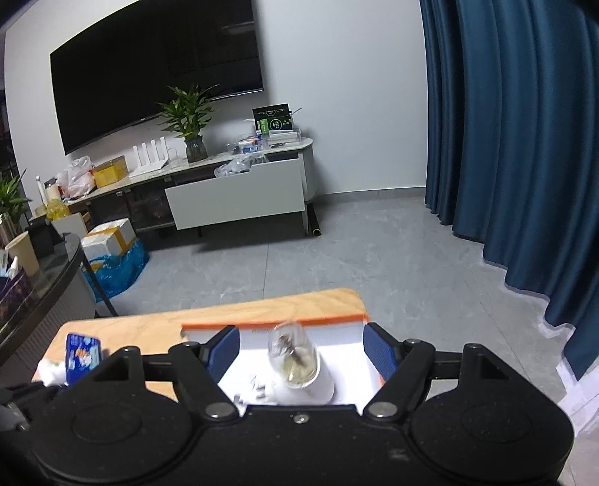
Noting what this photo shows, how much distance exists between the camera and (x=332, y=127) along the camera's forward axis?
4.748 ft

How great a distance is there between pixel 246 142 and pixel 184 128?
0.337 metres

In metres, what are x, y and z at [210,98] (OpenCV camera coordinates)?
(-0.487, -0.882, 1.253)

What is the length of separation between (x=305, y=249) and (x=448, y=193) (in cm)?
79.9

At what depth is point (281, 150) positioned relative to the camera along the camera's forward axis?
1.168m

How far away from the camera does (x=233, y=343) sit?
0.123m

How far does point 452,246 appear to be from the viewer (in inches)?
46.71

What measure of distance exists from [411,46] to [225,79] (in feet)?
3.459

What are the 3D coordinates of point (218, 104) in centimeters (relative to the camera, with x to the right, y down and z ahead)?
(-46.5, -88.8, 133.4)

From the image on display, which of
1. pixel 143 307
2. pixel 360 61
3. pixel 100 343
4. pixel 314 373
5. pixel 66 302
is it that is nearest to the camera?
pixel 314 373

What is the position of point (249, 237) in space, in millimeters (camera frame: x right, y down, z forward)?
(-278, -134, 1464)

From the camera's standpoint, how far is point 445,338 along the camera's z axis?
773 millimetres

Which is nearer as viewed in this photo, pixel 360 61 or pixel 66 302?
pixel 66 302

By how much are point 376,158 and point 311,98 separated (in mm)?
528

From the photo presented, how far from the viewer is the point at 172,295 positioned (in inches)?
43.66

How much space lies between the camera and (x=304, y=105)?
137.1cm

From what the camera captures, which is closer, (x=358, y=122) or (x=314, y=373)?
(x=314, y=373)

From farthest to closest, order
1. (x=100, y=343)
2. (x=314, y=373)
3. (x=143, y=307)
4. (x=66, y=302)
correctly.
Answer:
(x=143, y=307) → (x=66, y=302) → (x=100, y=343) → (x=314, y=373)

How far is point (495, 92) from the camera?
780 millimetres

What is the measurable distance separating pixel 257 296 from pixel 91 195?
1146mm

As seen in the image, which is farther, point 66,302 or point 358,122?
point 358,122

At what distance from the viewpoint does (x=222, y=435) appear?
0.155 feet

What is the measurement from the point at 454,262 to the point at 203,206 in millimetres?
1126
